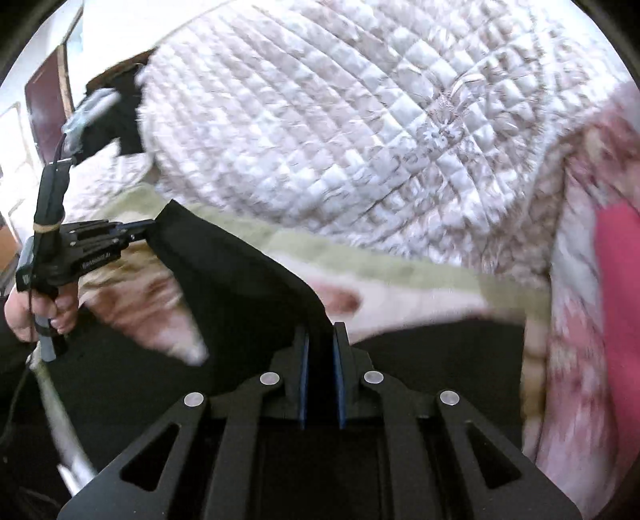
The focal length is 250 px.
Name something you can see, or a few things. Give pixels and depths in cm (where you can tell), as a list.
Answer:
- pants (224, 271)
- white quilted bedspread (339, 139): 31.1 cm
- brown panel (47, 104)

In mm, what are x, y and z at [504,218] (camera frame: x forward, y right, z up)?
(256, 249, 67)

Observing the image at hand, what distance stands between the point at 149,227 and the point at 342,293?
0.249 metres

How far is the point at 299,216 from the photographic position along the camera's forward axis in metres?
0.401

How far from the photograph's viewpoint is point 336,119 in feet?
0.992

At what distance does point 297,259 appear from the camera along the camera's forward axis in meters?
0.333

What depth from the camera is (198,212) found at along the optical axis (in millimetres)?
428

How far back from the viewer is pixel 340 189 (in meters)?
0.341

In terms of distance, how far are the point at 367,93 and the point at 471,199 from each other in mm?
197

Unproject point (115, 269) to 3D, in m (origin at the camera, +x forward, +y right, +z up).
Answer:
(0.333, -0.366, -0.001)

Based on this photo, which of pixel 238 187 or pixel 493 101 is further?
pixel 238 187

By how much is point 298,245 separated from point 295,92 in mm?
248

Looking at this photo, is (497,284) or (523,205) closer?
(523,205)

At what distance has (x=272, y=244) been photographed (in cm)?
36.2

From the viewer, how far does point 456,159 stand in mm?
262

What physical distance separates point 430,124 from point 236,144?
0.324m

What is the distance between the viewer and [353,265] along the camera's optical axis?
33.2 centimetres

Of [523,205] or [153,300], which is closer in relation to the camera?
[523,205]
